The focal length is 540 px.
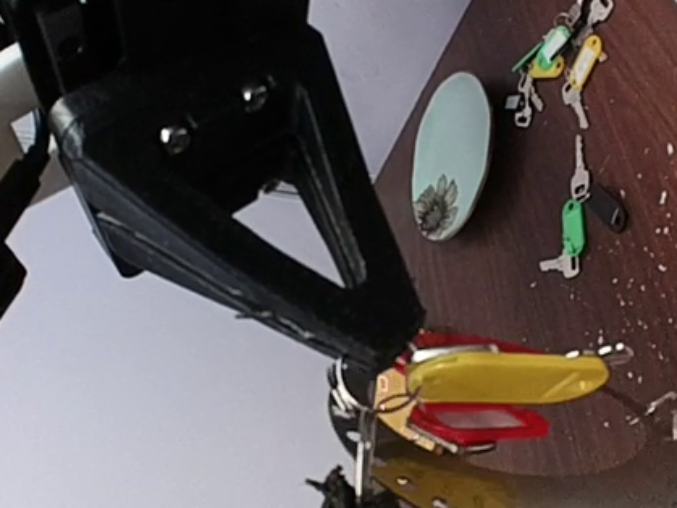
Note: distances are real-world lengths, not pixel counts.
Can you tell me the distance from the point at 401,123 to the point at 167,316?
49.4cm

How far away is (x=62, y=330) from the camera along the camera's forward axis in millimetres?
764

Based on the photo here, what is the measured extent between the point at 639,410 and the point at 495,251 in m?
0.238

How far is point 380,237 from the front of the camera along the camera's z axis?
0.113m

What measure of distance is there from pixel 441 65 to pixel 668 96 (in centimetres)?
42.4

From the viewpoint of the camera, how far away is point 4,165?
113 millimetres

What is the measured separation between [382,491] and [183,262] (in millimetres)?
62

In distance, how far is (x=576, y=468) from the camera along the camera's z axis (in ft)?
1.182

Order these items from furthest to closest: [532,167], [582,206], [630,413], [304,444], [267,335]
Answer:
[267,335], [304,444], [532,167], [582,206], [630,413]

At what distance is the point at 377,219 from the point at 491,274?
0.435 metres

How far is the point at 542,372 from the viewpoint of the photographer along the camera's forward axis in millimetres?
110

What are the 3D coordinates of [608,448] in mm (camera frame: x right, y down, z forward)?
(187, 138, 332)

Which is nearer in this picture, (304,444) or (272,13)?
(272,13)

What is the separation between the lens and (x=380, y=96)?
0.832 m

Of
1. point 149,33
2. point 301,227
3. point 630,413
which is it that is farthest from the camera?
point 301,227

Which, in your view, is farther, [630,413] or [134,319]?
[134,319]

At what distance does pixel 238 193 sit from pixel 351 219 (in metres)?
0.037

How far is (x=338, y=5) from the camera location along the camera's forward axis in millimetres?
686

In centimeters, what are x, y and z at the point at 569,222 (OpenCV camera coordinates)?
(18.4, -2.4, 40.6)

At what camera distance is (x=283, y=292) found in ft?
0.342

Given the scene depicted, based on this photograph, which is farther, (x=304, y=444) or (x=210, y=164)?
(x=304, y=444)

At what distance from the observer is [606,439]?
33.6cm

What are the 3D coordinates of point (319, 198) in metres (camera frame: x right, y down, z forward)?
(-0.005, -0.013, 0.126)
